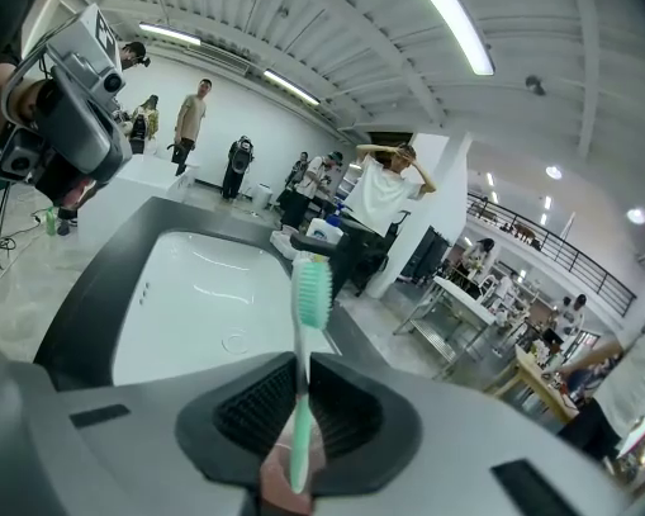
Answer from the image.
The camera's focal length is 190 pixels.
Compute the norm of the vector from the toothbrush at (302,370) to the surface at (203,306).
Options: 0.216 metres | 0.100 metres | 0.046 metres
0.216 metres

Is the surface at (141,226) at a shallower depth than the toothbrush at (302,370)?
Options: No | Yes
No

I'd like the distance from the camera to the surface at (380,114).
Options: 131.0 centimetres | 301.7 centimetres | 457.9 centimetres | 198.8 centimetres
301.7 centimetres

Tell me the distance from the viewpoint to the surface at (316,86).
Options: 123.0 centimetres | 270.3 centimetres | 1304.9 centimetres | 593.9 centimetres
270.3 centimetres

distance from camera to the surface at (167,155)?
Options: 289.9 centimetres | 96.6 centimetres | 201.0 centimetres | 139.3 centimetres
289.9 centimetres

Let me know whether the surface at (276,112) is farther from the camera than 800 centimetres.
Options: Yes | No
No

